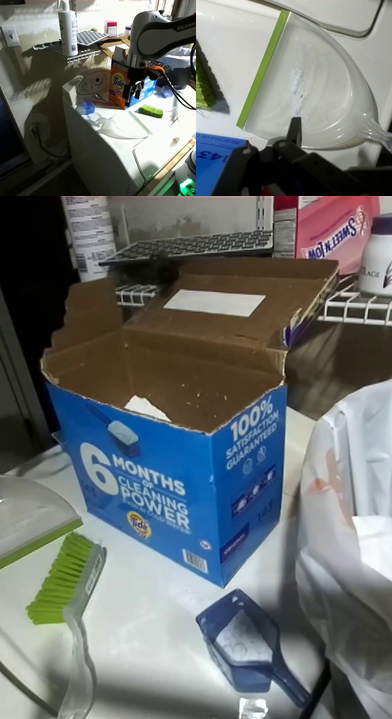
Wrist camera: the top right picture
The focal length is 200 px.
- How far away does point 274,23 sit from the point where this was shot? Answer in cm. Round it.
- 32 cm.
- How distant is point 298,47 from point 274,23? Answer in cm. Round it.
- 5 cm.
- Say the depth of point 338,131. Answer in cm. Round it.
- 35 cm.
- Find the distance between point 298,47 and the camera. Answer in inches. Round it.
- 13 in.
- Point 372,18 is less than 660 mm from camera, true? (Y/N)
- Y.
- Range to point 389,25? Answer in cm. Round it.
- 34 cm.
